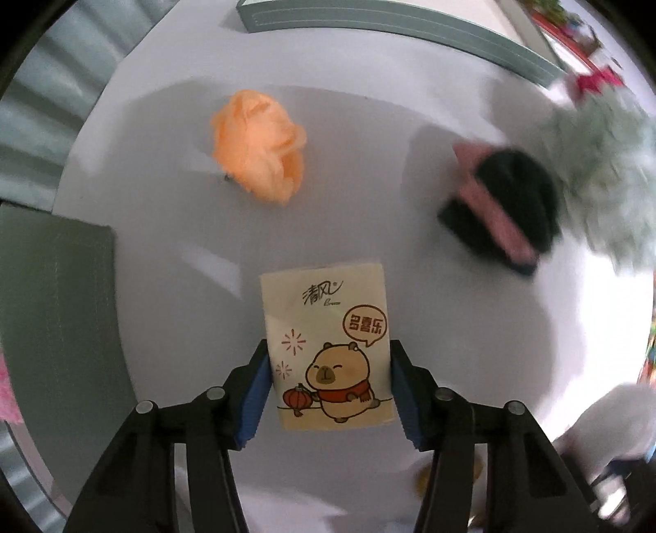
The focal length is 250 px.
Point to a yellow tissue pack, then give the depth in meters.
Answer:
(328,344), 0.099 meters

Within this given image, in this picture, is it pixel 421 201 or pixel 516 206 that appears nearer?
pixel 516 206

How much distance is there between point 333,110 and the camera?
0.116m

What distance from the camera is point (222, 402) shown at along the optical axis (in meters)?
0.072

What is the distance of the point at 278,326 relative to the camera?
0.100 metres

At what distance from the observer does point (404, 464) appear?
113 millimetres

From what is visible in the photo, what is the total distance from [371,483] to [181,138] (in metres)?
0.239

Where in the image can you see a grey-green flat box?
(390, 20)

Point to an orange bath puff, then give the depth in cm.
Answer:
[260,146], 8.6 cm

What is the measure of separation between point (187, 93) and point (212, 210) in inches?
4.02

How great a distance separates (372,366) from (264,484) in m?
0.111

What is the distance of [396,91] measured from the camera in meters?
0.115

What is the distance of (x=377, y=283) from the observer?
0.102m

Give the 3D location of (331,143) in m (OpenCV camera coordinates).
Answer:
(0.001, -0.070, 0.116)

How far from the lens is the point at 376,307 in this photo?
101 mm

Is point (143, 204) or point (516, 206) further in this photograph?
point (143, 204)

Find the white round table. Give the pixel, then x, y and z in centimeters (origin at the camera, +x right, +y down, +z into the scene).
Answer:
[172, 229], at (-8.7, -2.8, 11.8)

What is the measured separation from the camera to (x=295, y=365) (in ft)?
0.322

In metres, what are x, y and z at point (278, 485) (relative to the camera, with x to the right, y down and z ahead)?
(-0.031, 0.126, 0.115)

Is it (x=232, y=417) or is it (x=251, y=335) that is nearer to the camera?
(x=232, y=417)

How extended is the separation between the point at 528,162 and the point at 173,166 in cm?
17.7
